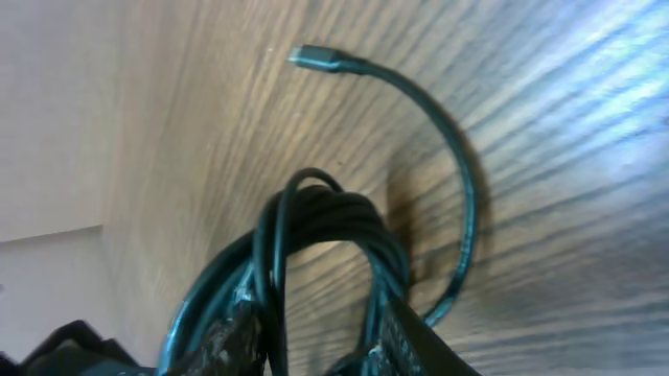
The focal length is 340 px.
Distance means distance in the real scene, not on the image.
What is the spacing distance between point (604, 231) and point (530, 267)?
0.025m

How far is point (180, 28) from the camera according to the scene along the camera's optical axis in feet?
0.966

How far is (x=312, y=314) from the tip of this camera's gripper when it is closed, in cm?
12.4

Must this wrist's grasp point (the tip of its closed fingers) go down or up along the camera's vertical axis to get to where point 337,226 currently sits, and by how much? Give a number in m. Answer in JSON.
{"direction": "up", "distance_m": 0.021}

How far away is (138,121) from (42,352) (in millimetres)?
350

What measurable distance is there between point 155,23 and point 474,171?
355mm

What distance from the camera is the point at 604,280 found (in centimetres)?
9.7

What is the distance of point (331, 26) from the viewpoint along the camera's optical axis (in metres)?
0.161

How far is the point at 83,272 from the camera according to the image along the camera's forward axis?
2.539ft

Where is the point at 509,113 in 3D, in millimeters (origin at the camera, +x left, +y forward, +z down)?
(-58, 109, -24)

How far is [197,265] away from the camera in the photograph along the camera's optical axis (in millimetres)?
355

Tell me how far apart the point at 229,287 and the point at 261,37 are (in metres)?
0.154

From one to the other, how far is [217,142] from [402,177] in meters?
0.179

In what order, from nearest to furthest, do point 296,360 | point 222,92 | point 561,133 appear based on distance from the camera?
point 561,133 < point 296,360 < point 222,92

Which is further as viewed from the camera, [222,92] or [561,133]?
[222,92]

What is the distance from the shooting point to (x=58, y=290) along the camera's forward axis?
2.425ft

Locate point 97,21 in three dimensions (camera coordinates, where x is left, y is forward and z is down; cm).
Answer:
(28.3, 40.6, -19.9)

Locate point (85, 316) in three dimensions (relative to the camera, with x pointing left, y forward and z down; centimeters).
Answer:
(55.4, 75.4, 29.5)

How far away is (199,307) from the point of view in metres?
0.115

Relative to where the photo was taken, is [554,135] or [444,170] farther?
[444,170]

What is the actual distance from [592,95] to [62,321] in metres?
0.969

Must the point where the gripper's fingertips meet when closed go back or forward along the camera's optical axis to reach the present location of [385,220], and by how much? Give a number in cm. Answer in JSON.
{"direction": "forward", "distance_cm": 6.0}

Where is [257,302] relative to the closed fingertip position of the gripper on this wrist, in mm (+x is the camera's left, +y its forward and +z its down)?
(20, -3, -3)

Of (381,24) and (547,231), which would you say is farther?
(381,24)

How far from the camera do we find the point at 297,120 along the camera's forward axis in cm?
19.2

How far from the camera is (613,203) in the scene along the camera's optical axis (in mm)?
93

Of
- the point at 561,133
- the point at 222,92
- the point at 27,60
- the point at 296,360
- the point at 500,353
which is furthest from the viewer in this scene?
the point at 27,60
